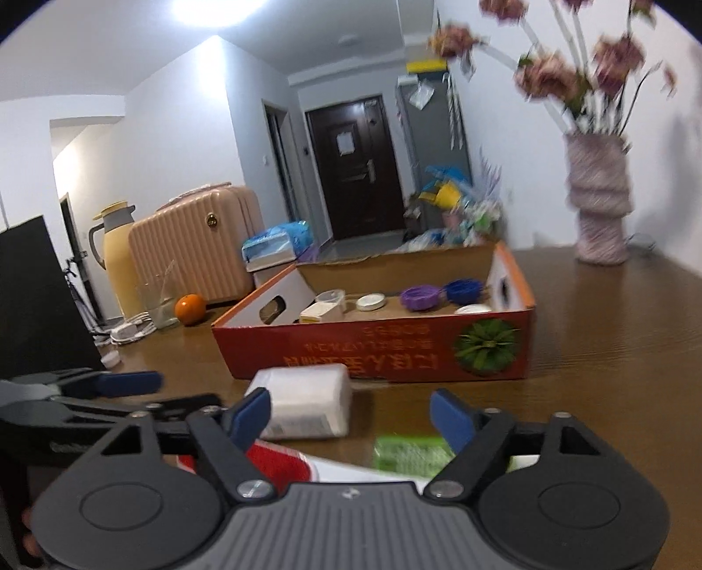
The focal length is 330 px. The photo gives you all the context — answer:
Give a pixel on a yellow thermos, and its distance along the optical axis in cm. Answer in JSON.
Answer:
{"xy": [114, 259], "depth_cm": 64.3}

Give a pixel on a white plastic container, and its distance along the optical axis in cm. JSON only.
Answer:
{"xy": [307, 405], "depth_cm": 24.8}

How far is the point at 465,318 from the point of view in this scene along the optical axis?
25.5 cm

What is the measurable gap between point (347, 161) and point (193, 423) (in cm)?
494.7

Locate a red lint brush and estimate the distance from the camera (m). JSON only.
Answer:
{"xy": [277, 464], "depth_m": 0.202}

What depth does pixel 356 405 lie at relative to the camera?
29.1cm

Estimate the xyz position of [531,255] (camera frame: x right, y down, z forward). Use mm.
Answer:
(355, -122, 573)

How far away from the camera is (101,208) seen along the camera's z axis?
9.584 ft

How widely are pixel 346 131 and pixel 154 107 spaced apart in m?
2.761

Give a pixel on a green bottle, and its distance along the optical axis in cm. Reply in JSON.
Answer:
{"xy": [413, 452], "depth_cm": 19.3}

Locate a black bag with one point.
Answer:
[39,298]

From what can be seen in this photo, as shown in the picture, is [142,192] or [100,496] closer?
[100,496]

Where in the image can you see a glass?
(159,307)

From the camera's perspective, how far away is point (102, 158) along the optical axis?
2.656 metres

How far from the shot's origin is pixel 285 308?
0.483m

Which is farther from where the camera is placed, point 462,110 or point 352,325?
point 462,110

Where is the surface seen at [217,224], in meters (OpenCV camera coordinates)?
(-0.261, -0.178, 0.577)

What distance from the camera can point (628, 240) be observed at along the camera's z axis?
0.541m

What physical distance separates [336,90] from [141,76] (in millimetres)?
2797

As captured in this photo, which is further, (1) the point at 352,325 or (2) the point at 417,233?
(2) the point at 417,233

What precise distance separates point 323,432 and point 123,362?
1.546 feet

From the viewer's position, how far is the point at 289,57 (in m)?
3.067

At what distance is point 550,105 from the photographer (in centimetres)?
84.0
